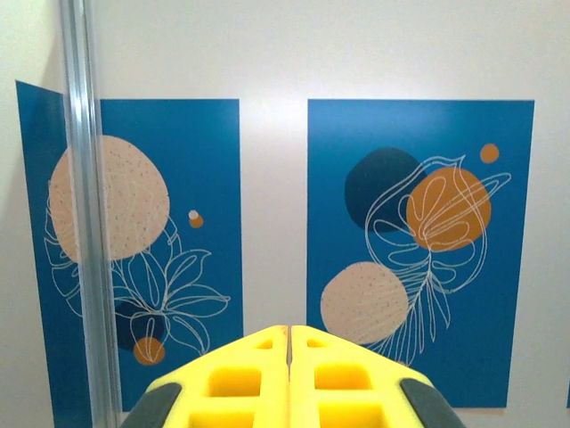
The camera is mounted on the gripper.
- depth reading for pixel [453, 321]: 690 mm.
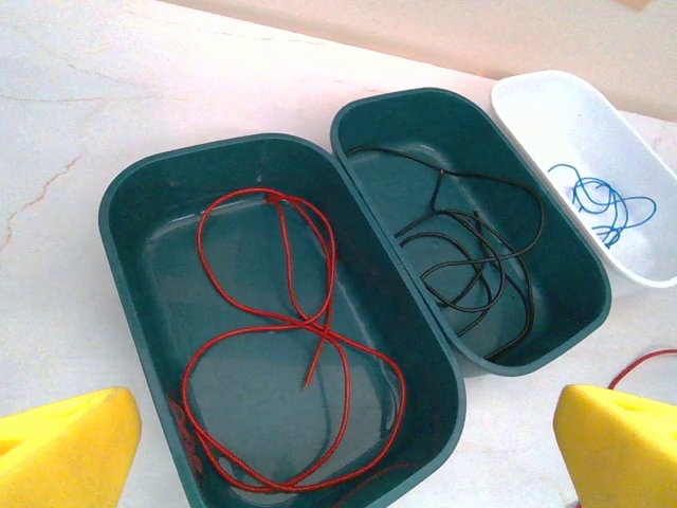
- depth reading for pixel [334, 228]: 326 mm.
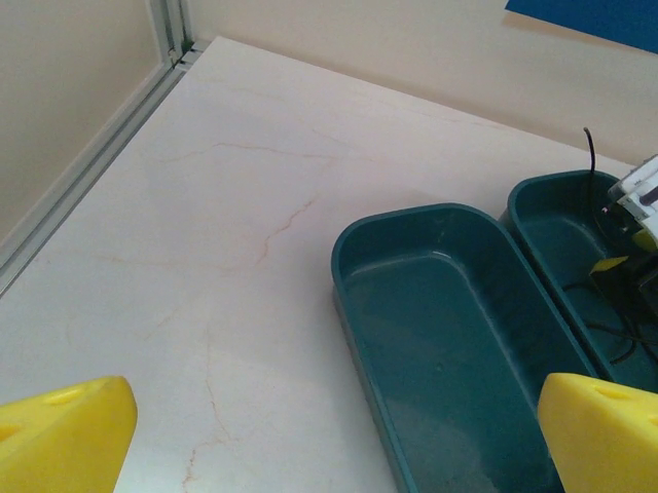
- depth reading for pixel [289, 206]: 410 mm.
